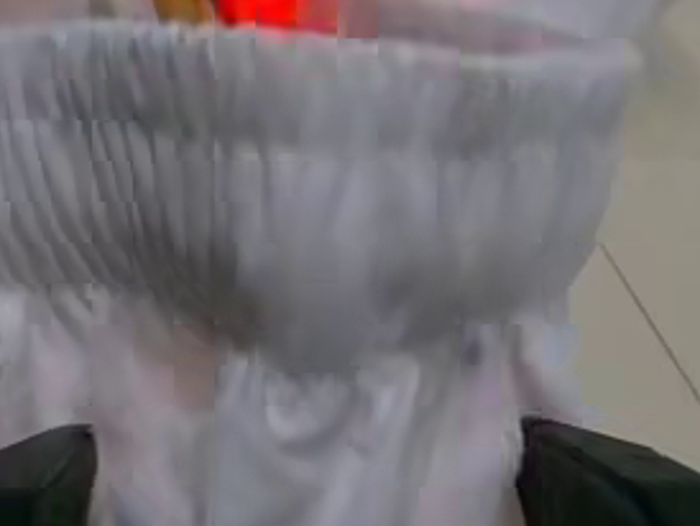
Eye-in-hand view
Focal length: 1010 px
### Compute the depth of the surface at (341, 420) in camera coordinates. Report lengths in mm. Just the number.
88

### How far would I have to move to get from the surface at (154, 399) to the surface at (348, 325) in a straight line (mm)? Just the number.
20

### Say whether the surface at (453, 90) is located less than 50 mm from the camera that shot this. True or false?
false

### From the camera, how far is the surface at (47, 363) (mm)? Just the number.
98

### Length of the straight line joining the surface at (159, 478) and the surface at (341, 420) (mm)? Just the number.
17

### So how far is the surface at (389, 121) from the surface at (453, 90) (mm)? Just the number.
6

### Tell me the distance from the camera to the surface at (348, 325). Report lengths in mm. Just the number.
87

### I'd like the distance from the camera to the surface at (389, 121). Report lengths in mm. Just the number.
82

